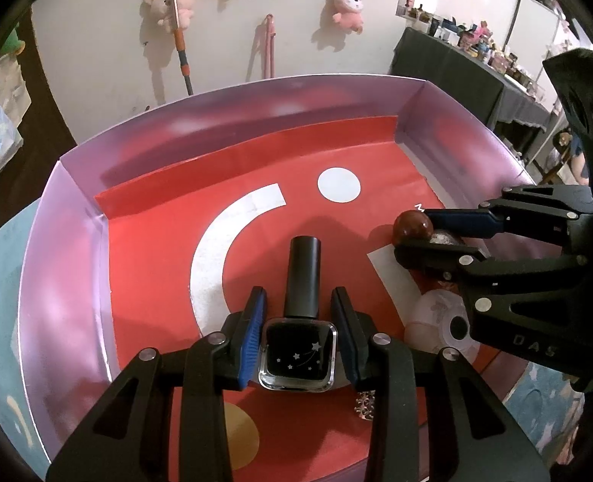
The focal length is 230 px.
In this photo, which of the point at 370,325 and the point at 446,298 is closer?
the point at 370,325

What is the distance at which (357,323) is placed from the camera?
8.7cm

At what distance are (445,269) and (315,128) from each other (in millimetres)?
129

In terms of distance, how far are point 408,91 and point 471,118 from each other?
6.3cm

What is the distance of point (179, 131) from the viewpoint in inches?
4.94

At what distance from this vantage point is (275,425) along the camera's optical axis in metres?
0.092

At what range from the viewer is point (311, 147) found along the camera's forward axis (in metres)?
0.170

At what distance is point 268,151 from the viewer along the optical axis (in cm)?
15.8

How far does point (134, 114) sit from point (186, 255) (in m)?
1.138

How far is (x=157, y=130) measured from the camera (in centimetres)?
11.7

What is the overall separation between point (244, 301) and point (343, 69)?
132.0 centimetres

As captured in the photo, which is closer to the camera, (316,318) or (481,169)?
(316,318)

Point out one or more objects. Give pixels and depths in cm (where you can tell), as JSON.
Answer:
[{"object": "white round jar", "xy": [440, 326], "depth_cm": 9.7}, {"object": "small metal trinket", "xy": [366, 402], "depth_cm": 9.7}, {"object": "black nail polish bottle", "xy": [298, 347], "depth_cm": 9.2}, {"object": "pink-walled box", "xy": [64, 235]}]

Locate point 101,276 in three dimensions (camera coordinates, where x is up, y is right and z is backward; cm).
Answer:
(-2.6, -13.4, -11.9)

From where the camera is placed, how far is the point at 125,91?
67.8 centimetres

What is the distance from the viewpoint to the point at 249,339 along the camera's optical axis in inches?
3.25

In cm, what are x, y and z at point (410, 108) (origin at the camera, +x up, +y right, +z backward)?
(12.7, 11.1, -18.2)

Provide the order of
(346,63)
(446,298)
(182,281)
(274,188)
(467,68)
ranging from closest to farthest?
(446,298)
(182,281)
(274,188)
(467,68)
(346,63)
